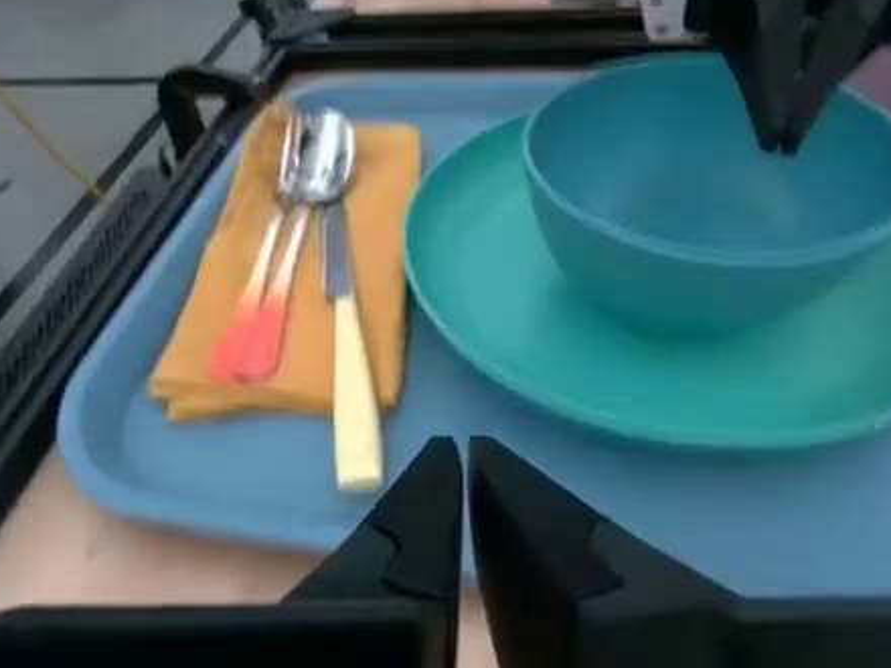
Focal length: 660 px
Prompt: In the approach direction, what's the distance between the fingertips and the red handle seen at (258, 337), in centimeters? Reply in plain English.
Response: Measured along the approach axis, the fingertips are short of the red handle seen at (258, 337) by 19.9cm.

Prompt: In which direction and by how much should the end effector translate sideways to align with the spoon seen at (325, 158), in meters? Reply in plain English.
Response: The TCP must translate sideways to align with the spoon seen at (325, 158), by 0.053m left.

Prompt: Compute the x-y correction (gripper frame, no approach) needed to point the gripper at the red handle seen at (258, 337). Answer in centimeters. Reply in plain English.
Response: The in-plane displacement from the gripper axis to the red handle seen at (258, 337) amounts to 7.6cm left and 4.8cm down.

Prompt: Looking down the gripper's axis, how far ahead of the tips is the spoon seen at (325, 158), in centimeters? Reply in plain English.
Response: Moving straight along its axis, the tool tip reaches the level of the spoon seen at (325, 158) after 31.0cm.

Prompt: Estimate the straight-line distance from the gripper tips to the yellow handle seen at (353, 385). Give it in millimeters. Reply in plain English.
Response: Distance from the claw tips to the yellow handle seen at (353, 385) is estimated at 174mm.

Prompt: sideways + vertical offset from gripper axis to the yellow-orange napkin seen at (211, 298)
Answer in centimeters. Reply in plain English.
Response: In the end effector's frame, pointing the fingers straight at the yellow-orange napkin seen at (211, 298) calls for a shift of 10.4cm left and 3.7cm down.

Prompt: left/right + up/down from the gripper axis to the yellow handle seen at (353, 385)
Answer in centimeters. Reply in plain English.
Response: In the gripper's frame, pointing the fingers straight at the yellow handle seen at (353, 385) calls for a shift of 2.8cm left and 5.7cm down.

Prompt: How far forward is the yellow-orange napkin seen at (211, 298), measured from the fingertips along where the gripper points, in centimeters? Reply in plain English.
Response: The forward distance from the fingertips along the approach axis to the yellow-orange napkin seen at (211, 298) is 22.5cm.

